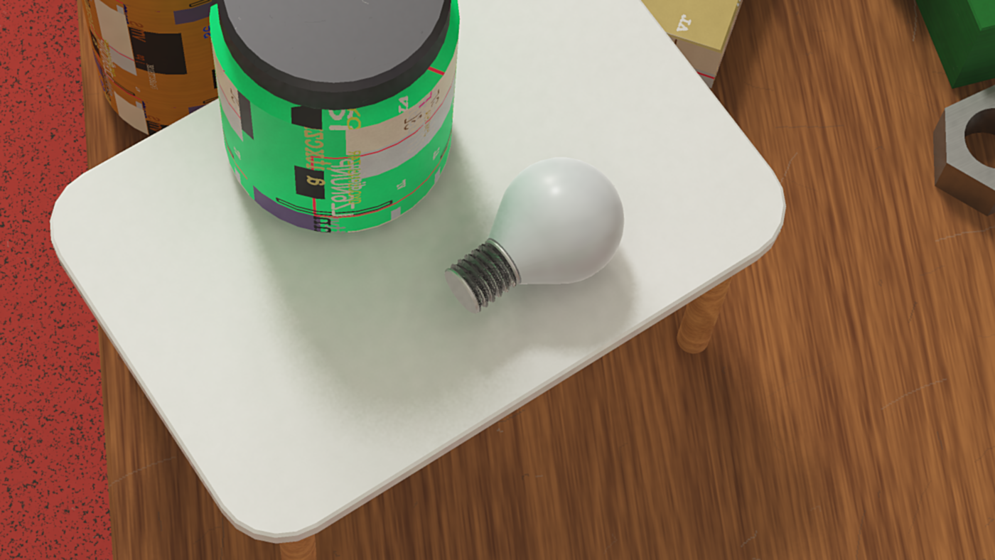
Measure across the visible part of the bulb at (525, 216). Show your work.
Physical size ~ 3.3 cm
Opposite edges: (514, 178), (546, 283)
Size in pixels = sqrt((546 - 514)**2 + (283 - 178)**2) = 110 px
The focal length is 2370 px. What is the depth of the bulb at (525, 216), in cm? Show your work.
Distance = focal length * physical size / size in pixels = 2370 * 3.3 / 110 = 71.1 cm
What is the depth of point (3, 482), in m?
1.534
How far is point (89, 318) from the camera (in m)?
1.581
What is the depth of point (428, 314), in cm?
73.7
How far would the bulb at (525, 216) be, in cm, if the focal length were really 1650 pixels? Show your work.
Distance = focal length * physical size / size in pixels = 1650 * 3.3 / 110 = 49.5 cm
